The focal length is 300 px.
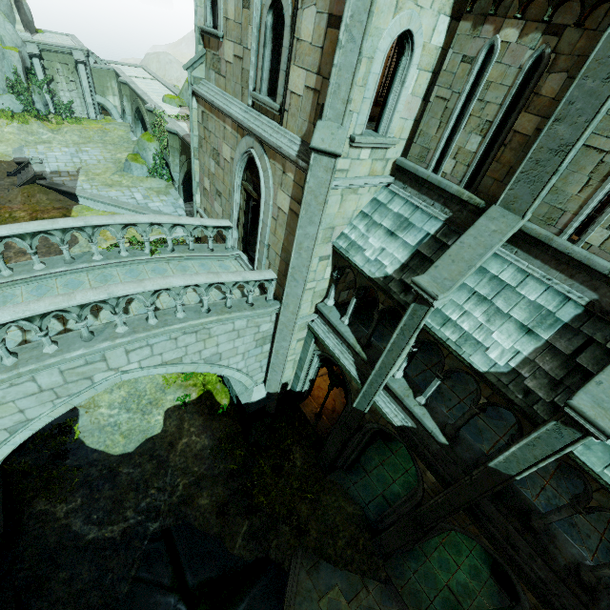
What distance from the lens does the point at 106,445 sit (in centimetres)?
1155

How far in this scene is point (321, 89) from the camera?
20.7ft

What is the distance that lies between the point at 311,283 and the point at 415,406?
4.53 meters

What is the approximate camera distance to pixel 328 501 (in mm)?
11383

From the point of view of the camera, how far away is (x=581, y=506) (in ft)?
18.0

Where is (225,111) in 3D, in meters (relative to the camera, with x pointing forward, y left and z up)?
(9.14, 2.39, 5.78)

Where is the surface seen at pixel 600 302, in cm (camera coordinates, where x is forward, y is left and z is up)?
(548, -532, 4)

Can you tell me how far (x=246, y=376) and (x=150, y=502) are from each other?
5362 mm

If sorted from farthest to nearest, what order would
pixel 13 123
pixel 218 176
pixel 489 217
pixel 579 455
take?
pixel 13 123 → pixel 218 176 → pixel 489 217 → pixel 579 455

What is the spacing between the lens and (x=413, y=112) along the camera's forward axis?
7352 mm

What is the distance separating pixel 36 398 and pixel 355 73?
954cm

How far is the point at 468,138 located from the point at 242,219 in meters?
7.00

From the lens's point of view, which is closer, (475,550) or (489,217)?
(489,217)

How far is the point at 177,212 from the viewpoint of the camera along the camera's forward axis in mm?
22484

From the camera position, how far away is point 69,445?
1123 cm

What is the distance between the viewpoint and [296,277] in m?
8.49

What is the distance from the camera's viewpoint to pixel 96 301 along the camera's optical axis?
6379 millimetres

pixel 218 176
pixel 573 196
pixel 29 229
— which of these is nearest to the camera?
pixel 573 196

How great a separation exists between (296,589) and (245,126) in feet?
46.1

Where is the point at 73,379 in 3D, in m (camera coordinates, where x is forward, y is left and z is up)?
(7.10, 5.38, -1.74)

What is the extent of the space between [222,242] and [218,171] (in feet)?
8.57

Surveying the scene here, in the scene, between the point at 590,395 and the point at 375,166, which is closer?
the point at 590,395

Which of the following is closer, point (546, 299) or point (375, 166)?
point (546, 299)
